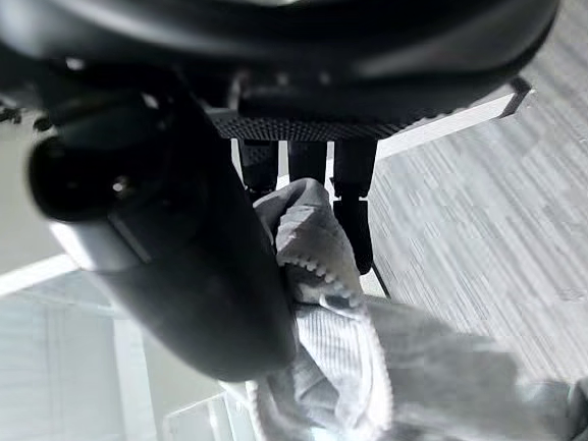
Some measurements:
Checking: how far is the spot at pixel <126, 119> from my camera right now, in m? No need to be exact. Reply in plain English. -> The spot at pixel <126, 119> appears at a camera distance of 0.05 m.
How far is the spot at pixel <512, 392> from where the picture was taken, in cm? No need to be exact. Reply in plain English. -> In camera coordinates, the spot at pixel <512, 392> has a depth of 12 cm.
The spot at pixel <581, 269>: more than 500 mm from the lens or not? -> Yes.
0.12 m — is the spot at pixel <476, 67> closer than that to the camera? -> Yes.
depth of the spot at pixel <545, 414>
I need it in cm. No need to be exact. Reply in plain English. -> The spot at pixel <545, 414> lies at roughly 13 cm from the camera.
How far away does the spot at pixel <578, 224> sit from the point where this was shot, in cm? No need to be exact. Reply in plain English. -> The spot at pixel <578, 224> sits 86 cm from the camera.
